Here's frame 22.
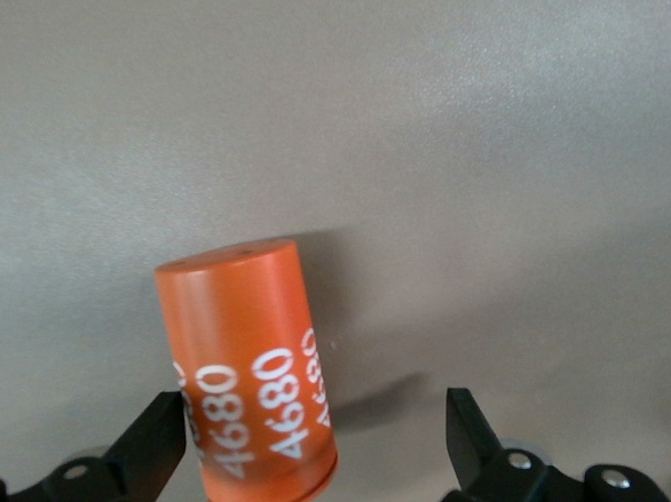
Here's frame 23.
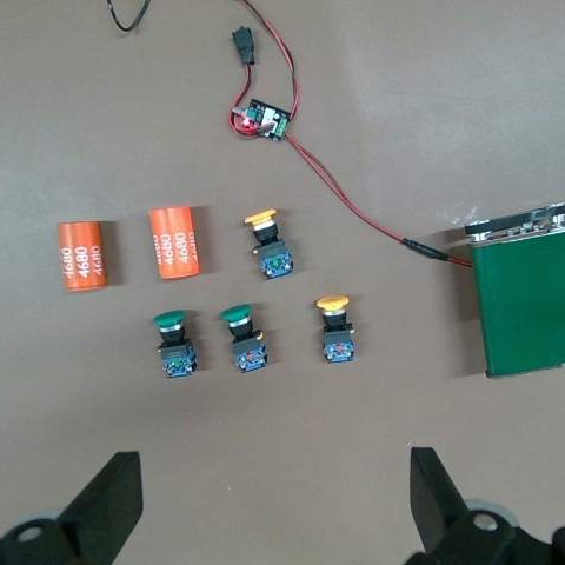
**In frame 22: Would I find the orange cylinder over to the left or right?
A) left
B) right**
A)

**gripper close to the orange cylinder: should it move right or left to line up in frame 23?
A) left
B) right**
A)

